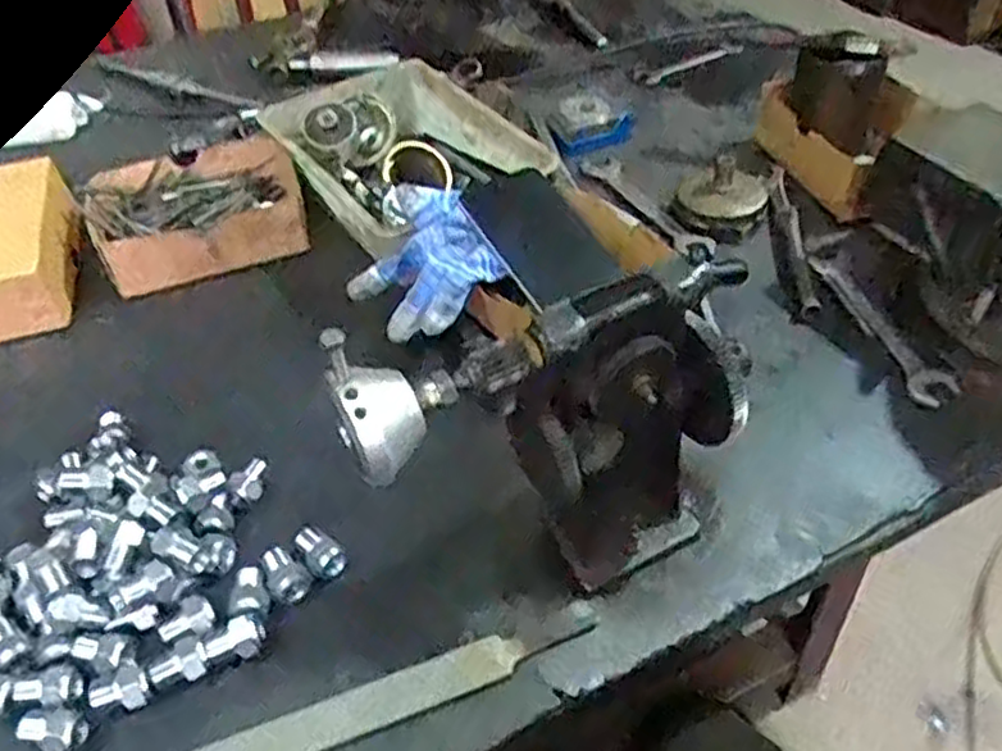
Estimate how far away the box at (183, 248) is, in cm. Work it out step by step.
Edges: (90, 240), (299, 184)
Physical size parallel to the image plane ~ 19.1 cm
Size in pixels = sqrt((299 - 90)**2 + (240 - 184)**2) = 216 px
Focal length ~ 850 px
Distance from the camera = focal length * physical size / size in pixels = 850 * 19.1 / 216 = 75.2 cm
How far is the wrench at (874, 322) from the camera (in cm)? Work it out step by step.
Edges: (807, 261), (946, 399)
Physical size parallel to the image plane ~ 14.6 cm
Size in pixels = sqrt((946 - 807)**2 + (399 - 261)**2) = 196 px
Distance from the camera = focal length * physical size / size in pixels = 850 * 14.6 / 196 = 63.3 cm
